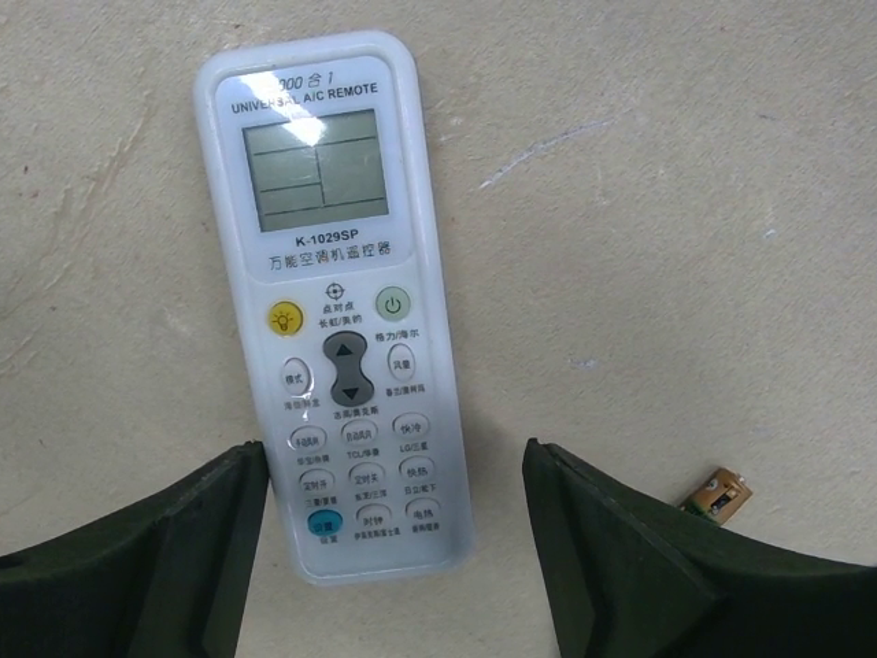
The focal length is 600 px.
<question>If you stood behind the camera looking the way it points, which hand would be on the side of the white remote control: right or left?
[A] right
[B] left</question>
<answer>B</answer>
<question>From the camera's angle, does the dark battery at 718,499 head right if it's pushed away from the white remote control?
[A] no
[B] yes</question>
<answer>B</answer>
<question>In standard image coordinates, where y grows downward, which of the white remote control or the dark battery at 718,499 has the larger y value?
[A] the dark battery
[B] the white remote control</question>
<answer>A</answer>
